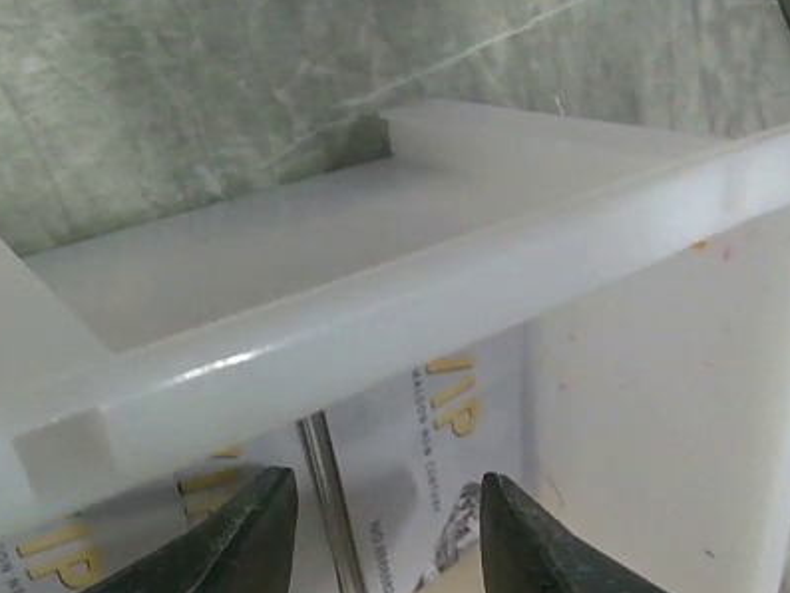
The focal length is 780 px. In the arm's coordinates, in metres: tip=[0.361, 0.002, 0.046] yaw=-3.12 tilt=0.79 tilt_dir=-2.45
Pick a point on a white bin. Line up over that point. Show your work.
White bin: pixel (283, 321)
Where the gripper would land: (329, 448)
Gap right in the picture ≈ -0.044 m
Gap up in the picture ≈ 0.054 m
Picture right, in the arm's axes = (cos(yaw), sin(yaw)) = (cos(-3.12), sin(-3.12)) = (-1.000, -0.022)
Picture up, in the arm's axes = (-sin(yaw), cos(yaw)) = (0.022, -1.000)
Move = gap right × picture right + gap up × picture up = -0.044 × (-1.000, -0.022) + 0.054 × (0.022, -1.000) = (0.045, -0.053) m
Target = tip + move = (0.361, 0.002) + (0.045, -0.053) = (0.406, -0.051) m
Distance to move = √(0.045² + (-0.053)²) = 0.070 m
Lined up already (within 0.02 m)? 0.070 ≥ 0.02, so no
